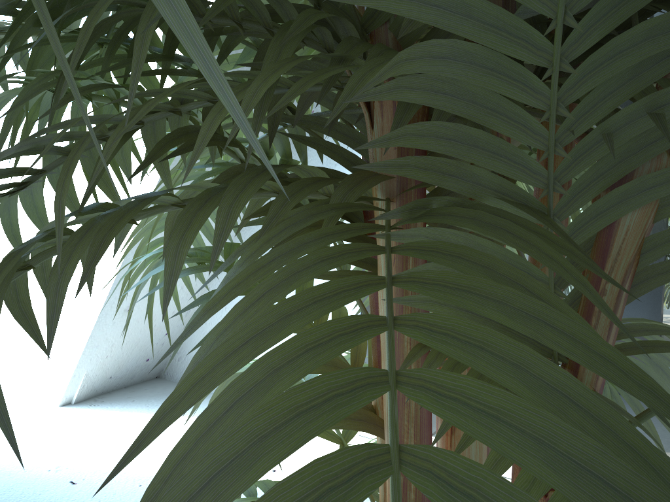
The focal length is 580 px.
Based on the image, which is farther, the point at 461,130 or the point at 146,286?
the point at 146,286

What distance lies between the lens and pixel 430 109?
1.02 feet

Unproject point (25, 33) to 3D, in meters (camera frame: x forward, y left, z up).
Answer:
(0.36, 0.19, 0.14)

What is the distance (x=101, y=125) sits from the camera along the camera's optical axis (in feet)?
0.84

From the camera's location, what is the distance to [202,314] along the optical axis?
22 centimetres

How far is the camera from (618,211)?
25 cm

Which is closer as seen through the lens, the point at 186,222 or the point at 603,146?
the point at 603,146

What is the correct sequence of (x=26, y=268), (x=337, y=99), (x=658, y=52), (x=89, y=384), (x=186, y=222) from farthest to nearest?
1. (x=89, y=384)
2. (x=337, y=99)
3. (x=26, y=268)
4. (x=186, y=222)
5. (x=658, y=52)

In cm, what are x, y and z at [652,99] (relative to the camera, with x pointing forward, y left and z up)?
(22, -12, 6)

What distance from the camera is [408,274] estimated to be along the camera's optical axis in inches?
8.3

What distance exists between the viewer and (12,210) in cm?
35

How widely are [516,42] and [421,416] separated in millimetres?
202

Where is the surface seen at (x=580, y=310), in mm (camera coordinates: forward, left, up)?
(277, -117, -29)

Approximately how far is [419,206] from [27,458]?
1.83 metres

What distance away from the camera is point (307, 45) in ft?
1.03

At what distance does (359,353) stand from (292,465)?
1.35 metres

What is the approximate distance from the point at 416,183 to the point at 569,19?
127mm

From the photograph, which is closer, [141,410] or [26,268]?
[26,268]

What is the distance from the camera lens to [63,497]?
147cm

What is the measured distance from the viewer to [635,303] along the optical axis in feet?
4.50

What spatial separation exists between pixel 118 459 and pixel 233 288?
1.69 meters

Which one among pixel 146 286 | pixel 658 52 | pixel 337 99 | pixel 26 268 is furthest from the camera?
pixel 146 286

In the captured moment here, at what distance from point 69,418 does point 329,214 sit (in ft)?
6.75
